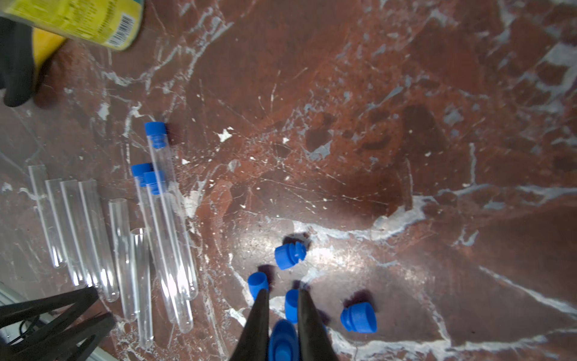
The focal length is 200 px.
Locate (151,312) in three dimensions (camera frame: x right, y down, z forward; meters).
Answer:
(-0.160, 0.149, 0.248)

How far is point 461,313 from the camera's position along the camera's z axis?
119 mm

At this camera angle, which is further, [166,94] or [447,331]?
[166,94]

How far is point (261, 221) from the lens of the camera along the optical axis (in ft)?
0.531

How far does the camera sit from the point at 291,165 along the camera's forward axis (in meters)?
0.144

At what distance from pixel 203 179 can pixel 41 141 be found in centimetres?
28.5

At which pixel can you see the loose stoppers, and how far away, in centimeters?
(290,254), 14.1 centimeters

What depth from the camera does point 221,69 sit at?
151mm

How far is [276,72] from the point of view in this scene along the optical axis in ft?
0.446

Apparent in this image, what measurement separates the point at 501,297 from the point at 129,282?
0.348 meters

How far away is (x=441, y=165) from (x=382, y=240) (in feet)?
0.171

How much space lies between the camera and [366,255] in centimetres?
13.4

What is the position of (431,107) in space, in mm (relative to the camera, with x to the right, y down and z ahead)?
(79, -36, 107)

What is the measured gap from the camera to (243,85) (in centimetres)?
14.7

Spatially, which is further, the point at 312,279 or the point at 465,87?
the point at 312,279

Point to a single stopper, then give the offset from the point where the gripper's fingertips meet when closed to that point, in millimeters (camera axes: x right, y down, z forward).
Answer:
[282, 340], offset (0, 6, -18)

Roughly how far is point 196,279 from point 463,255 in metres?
0.215

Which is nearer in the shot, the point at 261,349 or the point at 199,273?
the point at 261,349

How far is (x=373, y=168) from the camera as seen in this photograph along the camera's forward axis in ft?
0.405
